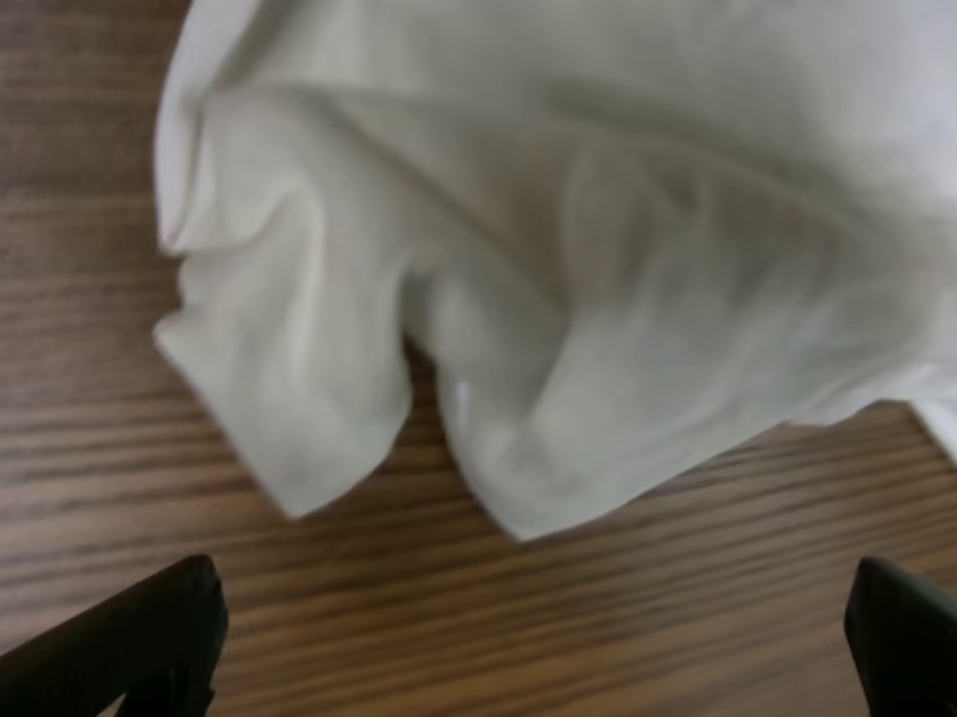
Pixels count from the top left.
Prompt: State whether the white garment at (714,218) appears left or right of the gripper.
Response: To grasp the white garment at (714,218), the jaws have to slide right.

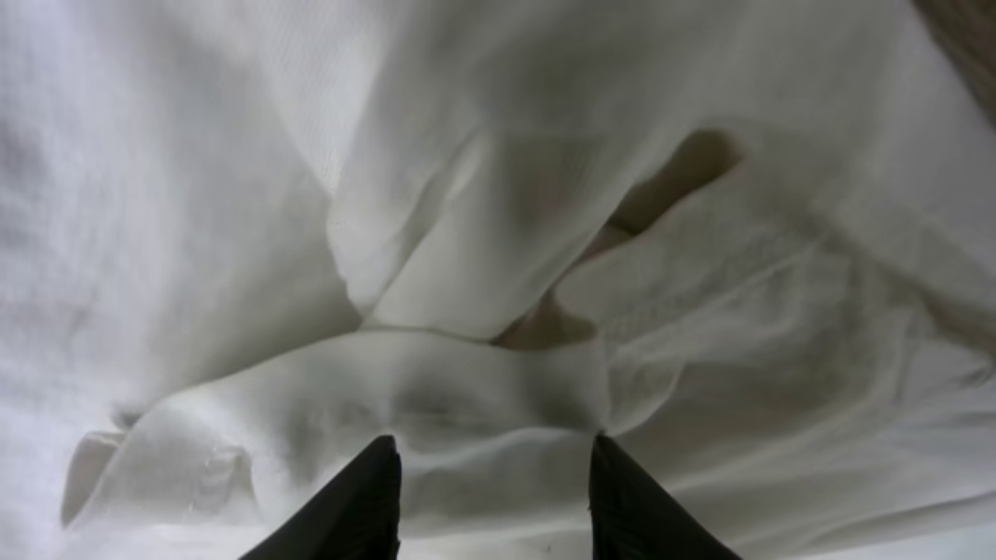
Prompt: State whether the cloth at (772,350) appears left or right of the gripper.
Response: To grasp the cloth at (772,350), the jaws have to slide right.

